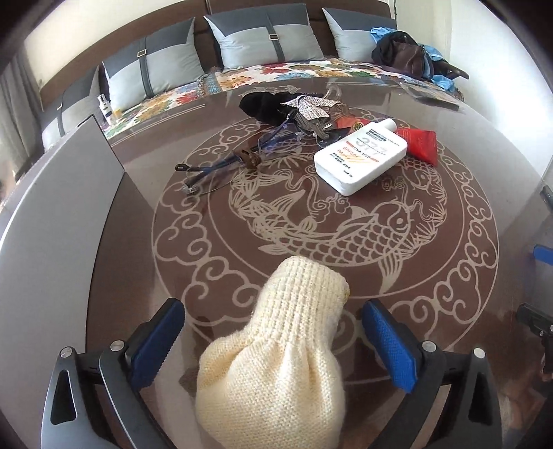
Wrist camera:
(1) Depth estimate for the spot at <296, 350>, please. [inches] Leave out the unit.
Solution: 2.9
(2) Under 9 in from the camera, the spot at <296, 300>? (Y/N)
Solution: Y.
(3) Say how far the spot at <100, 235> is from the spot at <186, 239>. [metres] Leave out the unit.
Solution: 0.114
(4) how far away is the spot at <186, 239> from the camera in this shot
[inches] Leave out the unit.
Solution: 6.2
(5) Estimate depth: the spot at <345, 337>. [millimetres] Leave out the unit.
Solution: 105
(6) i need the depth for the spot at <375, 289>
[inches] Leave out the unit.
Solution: 4.7
